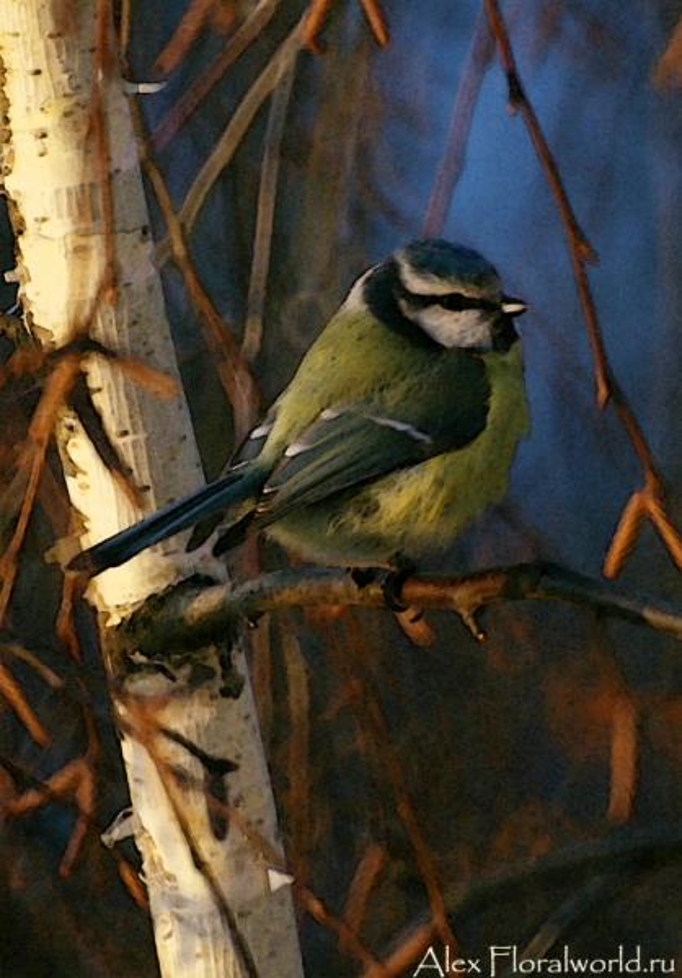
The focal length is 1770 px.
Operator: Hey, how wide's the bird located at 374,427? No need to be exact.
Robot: About 0.05 meters
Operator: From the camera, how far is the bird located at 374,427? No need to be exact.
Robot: About 0.39 meters
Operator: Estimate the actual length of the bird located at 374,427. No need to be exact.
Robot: About 0.11 meters
